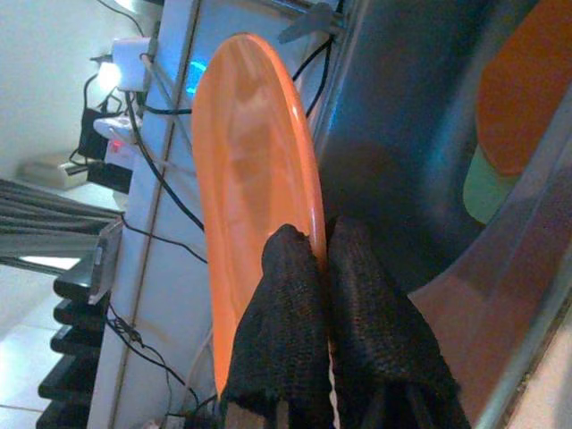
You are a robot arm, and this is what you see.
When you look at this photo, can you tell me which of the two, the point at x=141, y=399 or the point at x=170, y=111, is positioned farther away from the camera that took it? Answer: The point at x=141, y=399.
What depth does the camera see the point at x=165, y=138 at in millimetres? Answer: Approx. 507 millimeters.
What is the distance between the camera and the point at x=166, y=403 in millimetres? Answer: Approx. 652 millimeters.
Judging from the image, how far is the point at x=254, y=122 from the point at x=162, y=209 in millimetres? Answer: Approx. 394 millimeters.
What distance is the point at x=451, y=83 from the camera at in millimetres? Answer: Approx. 436 millimeters.
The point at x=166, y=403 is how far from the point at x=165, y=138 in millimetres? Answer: Approx. 477 millimeters.
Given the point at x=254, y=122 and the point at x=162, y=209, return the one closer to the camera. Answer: The point at x=254, y=122.
